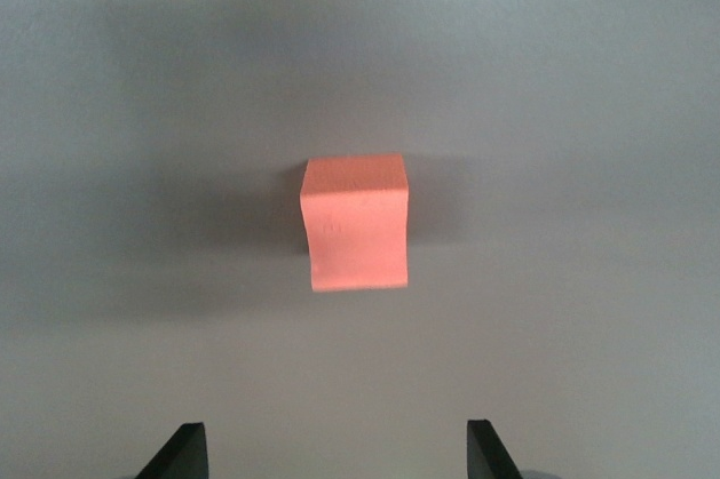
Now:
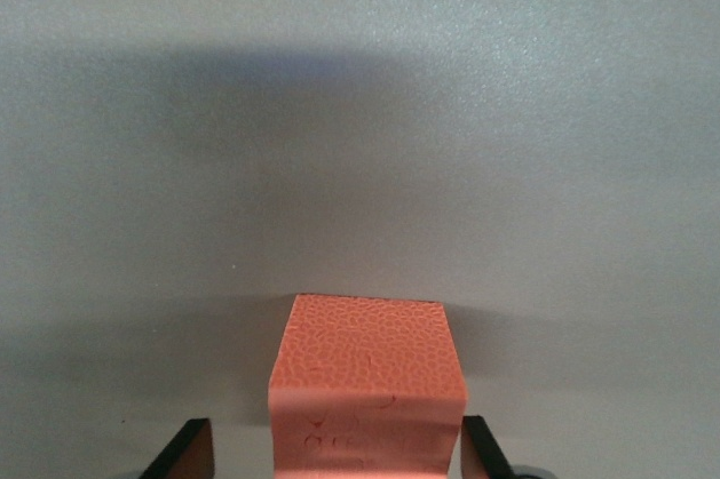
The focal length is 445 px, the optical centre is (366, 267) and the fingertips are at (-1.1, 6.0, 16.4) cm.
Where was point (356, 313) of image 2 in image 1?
[347, 163]
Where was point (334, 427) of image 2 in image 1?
[338, 218]
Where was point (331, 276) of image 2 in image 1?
[329, 144]
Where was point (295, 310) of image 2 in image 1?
[309, 166]
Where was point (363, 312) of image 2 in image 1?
[351, 162]
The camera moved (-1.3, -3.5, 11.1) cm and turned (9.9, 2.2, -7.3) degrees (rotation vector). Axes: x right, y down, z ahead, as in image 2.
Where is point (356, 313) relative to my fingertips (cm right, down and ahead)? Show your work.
In image 1: (347, 163)
Lens distortion: small
With the camera's turn undone = (347, 163) rotated by (-9.9, -2.2, 7.3) degrees = (339, 239)
Disparity in y = 239 − 313 = -74 px
Pixels from centre = 239 − 267 = -28 px
Depth = (focal length × move down − pixels from centre × move ahead) / disparity = (445 × (-3.5) − (-28) × 11.1) / (-74) = (-1557.5 − (-310.8)) / (-74) = -1246.7 / (-74) = 16.8 cm
Right of the camera = (x − centre x) × depth / focal length = (356 − 366) × 16.8 / 445 = -0.4 cm
Down from the camera = (y − centre y) × depth / focal length = (313 − 267) × 16.8 / 445 = 1.7 cm
From the fingertips = (right, down, depth) − fingertips = (-0.4, 1.7, 16.8) − (-1.1, 6.0, 16.4) = (0.7, -4.3, 0.4) cm
Between the fingers? no
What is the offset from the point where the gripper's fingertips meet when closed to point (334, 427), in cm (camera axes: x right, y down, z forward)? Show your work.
In image 1: (338, 218)
Lens distortion: small
With the camera's turn undone = (338, 218) rotated by (-9.9, -2.2, 7.3) degrees = (323, 291)
Disparity in y = 291 − 427 = -136 px
Pixels from centre = 291 − 267 = 24 px
Depth = (focal length × move down − pixels from centre × move ahead) / disparity = (445 × (-3.5) − 24 × 11.1) / (-136) = (-1557.5 − 266.4) / (-136) = -1823.9 / (-136) = 13.4 cm
Right of the camera = (x − centre x) × depth / focal length = (334 − 366) × 13.4 / 445 = -1.0 cm
Down from the camera = (y − centre y) × depth / focal length = (427 − 267) × 13.4 / 445 = 4.8 cm
From the fingertips = (right, down, depth) − fingertips = (-1.0, 4.8, 13.4) − (-1.1, 6.0, 16.4) = (0.1, -1.2, -3.0) cm
Between the fingers? maybe
